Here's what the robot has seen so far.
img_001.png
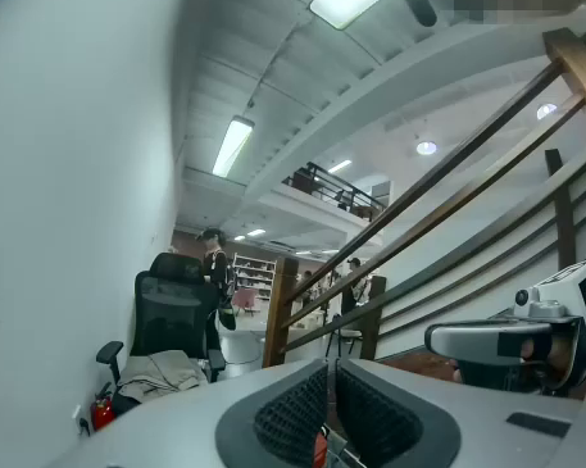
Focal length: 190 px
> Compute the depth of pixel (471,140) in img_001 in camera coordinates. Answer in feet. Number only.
2.0
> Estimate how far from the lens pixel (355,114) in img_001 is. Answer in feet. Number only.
4.6
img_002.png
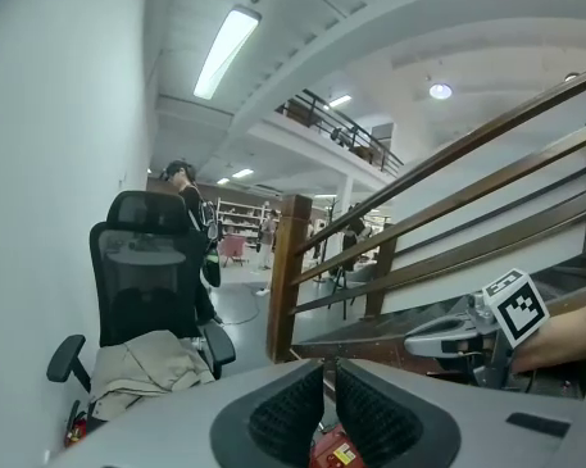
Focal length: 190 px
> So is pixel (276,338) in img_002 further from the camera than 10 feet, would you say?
no
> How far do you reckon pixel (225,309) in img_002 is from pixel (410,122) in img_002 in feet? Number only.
20.0
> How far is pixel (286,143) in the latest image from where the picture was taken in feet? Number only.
11.1
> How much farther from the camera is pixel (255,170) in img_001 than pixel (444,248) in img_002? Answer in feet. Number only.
4.7
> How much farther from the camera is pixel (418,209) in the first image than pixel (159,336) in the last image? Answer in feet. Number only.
5.4
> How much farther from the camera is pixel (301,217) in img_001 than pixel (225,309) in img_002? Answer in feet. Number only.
6.4
